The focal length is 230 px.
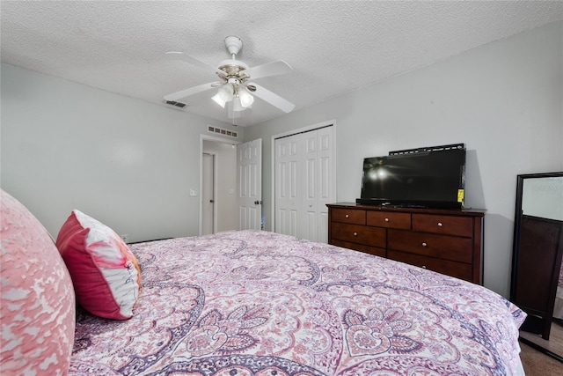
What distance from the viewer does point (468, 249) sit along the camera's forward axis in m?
1.84

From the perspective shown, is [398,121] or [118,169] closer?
[398,121]

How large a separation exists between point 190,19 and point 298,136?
7.62 feet

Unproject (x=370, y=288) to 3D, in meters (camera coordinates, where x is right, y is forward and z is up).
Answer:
(0.40, 1.00, -0.44)

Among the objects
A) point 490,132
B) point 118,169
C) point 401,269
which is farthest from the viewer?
point 118,169

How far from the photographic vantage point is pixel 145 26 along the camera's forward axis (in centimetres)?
191

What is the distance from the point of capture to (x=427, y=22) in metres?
1.86

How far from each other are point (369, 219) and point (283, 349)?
6.78 ft

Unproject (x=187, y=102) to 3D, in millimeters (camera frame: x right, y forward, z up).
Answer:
(-1469, 3529, 1338)

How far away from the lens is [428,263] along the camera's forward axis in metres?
2.05

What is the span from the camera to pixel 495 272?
209cm

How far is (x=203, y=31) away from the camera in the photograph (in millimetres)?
1941

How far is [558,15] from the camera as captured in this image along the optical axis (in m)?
1.78

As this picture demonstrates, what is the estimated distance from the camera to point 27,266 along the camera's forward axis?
17.6 inches

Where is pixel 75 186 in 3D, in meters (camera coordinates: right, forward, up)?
(-2.68, 2.92, 0.02)

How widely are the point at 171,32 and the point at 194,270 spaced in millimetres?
2019

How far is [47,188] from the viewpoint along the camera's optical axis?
2.73 metres

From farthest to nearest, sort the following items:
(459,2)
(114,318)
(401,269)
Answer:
(459,2) → (401,269) → (114,318)

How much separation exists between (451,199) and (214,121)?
3.91 meters

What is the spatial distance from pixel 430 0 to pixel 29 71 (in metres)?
4.14

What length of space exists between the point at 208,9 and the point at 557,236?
317 centimetres

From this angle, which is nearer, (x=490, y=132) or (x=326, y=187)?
(x=490, y=132)

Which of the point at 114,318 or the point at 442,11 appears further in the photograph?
the point at 442,11
